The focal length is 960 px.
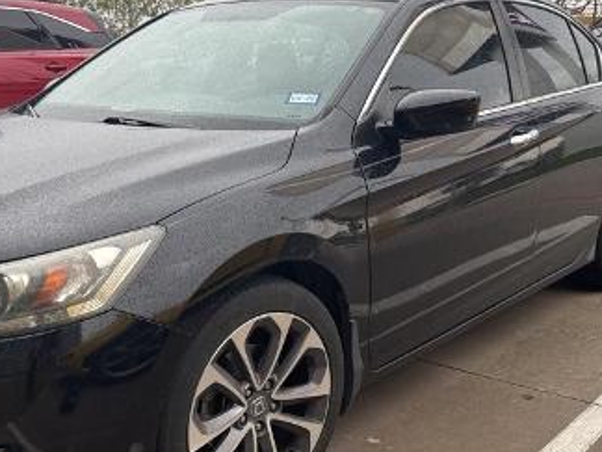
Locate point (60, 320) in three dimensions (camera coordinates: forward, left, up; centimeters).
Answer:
(213, 54, -21)

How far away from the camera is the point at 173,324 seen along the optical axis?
229cm

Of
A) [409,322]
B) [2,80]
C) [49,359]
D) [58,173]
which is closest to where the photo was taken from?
[49,359]

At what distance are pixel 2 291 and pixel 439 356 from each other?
2382 mm

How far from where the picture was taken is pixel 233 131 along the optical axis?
2.94m

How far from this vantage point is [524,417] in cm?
350

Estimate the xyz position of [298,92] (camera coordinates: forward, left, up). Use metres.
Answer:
(3.14, 0.01, 0.44)

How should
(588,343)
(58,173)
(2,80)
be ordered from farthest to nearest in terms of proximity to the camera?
1. (2,80)
2. (588,343)
3. (58,173)

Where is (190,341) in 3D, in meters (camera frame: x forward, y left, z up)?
(2.34, 0.27, -0.28)

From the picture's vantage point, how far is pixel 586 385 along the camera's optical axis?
3.81 m

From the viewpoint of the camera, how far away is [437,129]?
10.0 feet

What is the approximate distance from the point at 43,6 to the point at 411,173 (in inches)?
235

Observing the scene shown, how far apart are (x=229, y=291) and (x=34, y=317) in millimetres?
545

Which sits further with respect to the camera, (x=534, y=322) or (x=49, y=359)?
(x=534, y=322)

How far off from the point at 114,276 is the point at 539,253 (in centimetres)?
234

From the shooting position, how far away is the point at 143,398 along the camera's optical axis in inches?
88.6

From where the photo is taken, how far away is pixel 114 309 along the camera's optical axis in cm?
219

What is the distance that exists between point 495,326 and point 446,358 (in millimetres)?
511

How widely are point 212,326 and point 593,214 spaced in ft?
8.97

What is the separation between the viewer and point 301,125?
2.95 metres

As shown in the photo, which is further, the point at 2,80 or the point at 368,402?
the point at 2,80

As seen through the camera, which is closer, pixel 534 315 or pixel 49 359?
pixel 49 359

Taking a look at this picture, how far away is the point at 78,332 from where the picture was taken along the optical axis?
7.02 ft
